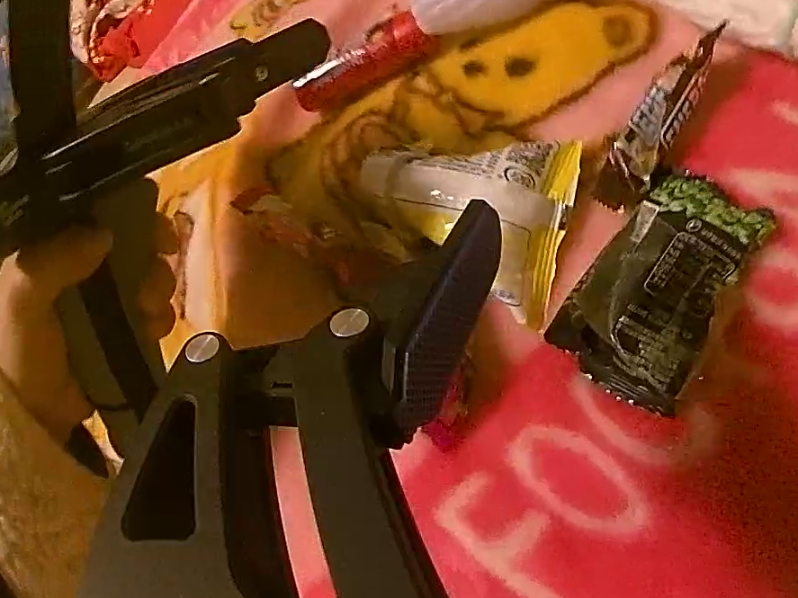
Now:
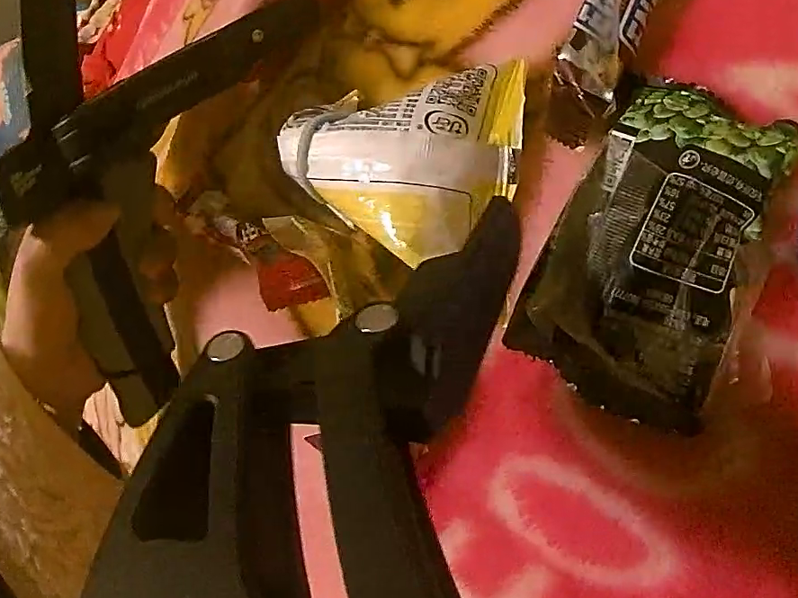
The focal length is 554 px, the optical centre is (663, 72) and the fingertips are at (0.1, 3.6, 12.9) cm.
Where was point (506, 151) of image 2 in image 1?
[561, 205]
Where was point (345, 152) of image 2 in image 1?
[434, 183]
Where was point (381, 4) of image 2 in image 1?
[456, 72]
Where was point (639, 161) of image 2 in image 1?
[659, 223]
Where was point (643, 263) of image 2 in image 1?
[652, 290]
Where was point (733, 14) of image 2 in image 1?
[741, 131]
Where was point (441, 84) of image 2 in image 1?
[518, 148]
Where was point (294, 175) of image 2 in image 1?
[379, 194]
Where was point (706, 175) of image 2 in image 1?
[703, 237]
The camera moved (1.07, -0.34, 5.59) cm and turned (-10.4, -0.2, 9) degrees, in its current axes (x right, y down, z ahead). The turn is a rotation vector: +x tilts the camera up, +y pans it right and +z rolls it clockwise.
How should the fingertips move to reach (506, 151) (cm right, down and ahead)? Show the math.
In image 1: (561, 205)
Lens distortion: small
With the camera's turn undone = (561, 205) rotated by (10.4, 0.2, -9) degrees = (580, 116)
Shift in x = 580 − 506 = 74 px
Pixels from centre = 580 − 663 = -83 px
Depth = (focal length × move right − pixels from centre × move ahead) ÷ shift = (554 × 1.07 − (-83) × 5.59) ÷ 74 = (592.78 − (-463.97)) ÷ 74 = 1056.75 ÷ 74 = 14.3 cm
Right of the camera ≈ -4.2 cm
Down from the camera ≈ 2.1 cm
From the fingertips = (right, down, depth) − fingertips = (-4.2, 2.1, 14.3) − (0.1, 3.6, 12.9) = (-4.3, -1.5, 1.4) cm
Between the fingers? no
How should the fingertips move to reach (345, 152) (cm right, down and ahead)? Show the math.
In image 1: (434, 183)
Lens distortion: too large to triangulate
Depth by eye ≈ 13.4 cm
Right of the camera ≈ -8.8 cm
Down from the camera ≈ 2.2 cm
From the fingertips = (right, down, depth) − fingertips = (-8.8, 2.2, 13.4) − (0.1, 3.6, 12.9) = (-8.9, -1.4, 0.5) cm
Between the fingers? no
